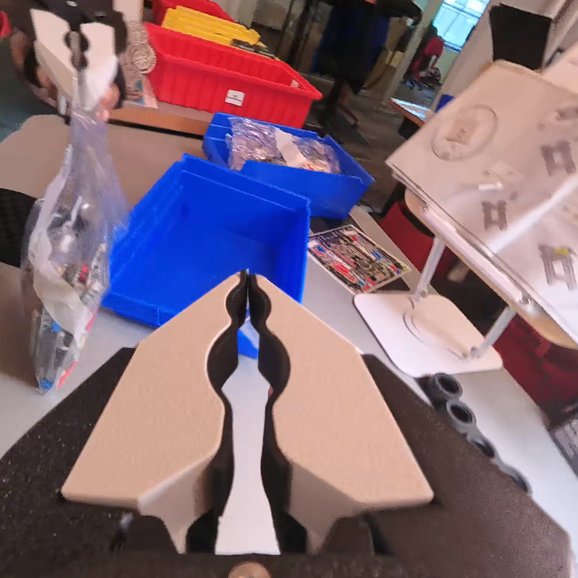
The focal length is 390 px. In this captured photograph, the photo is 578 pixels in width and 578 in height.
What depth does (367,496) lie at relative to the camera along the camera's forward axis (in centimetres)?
6.4

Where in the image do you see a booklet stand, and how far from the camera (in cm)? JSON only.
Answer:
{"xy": [543, 199], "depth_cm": 49.4}

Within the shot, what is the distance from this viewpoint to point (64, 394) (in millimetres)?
352

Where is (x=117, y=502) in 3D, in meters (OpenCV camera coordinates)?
(-0.028, 0.035, 0.058)

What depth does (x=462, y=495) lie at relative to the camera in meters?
0.07

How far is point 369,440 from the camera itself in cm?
7.3

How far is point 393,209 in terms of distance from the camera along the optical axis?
244.9 centimetres

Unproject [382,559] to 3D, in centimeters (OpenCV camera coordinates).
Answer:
(1.2, 3.7, 5.2)

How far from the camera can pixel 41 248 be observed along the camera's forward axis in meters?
0.28

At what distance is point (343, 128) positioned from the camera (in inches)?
171.39

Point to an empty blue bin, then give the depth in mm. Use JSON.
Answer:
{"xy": [204, 230], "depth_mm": 652}

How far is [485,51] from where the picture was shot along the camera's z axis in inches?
190.19

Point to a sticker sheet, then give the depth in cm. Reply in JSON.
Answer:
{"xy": [356, 258], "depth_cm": 76.2}
